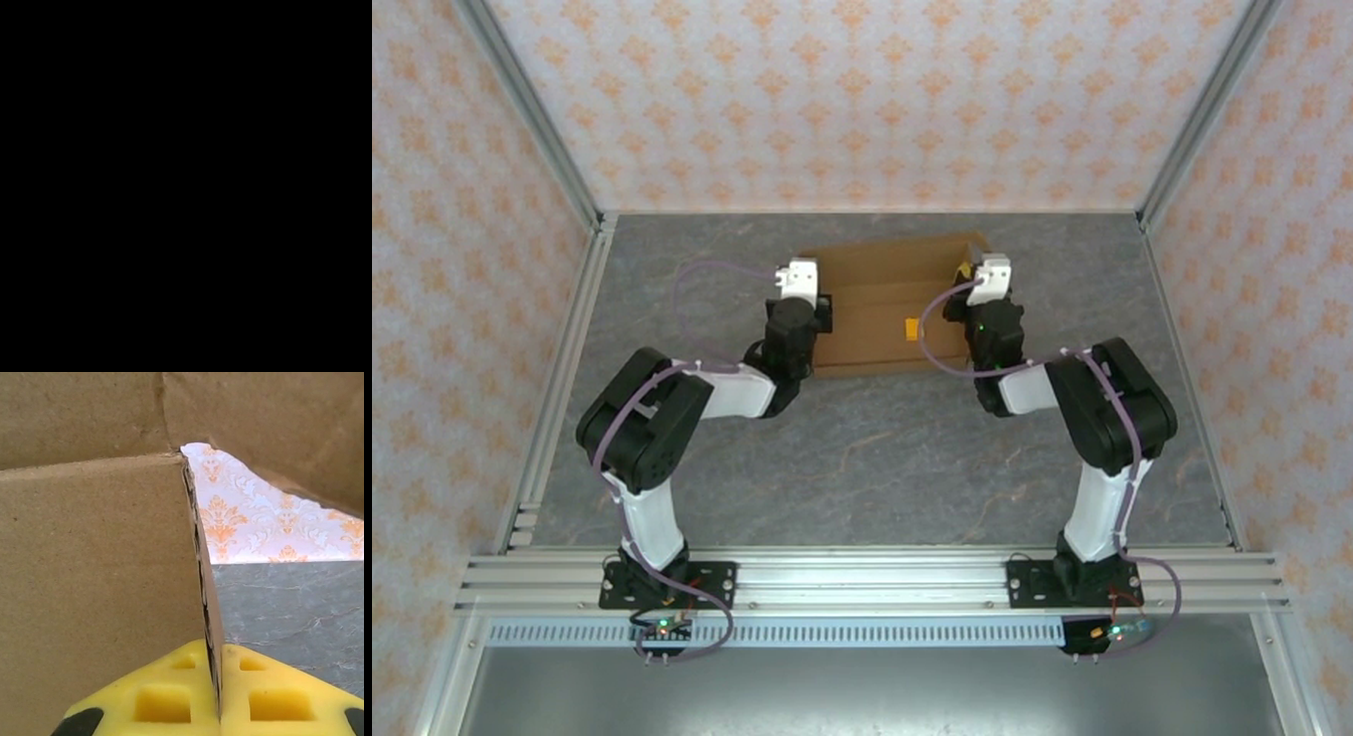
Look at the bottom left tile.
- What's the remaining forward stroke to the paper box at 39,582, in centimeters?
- The paper box at 39,582 is 1.3 centimeters ahead.
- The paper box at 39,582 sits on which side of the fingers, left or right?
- Should be left.
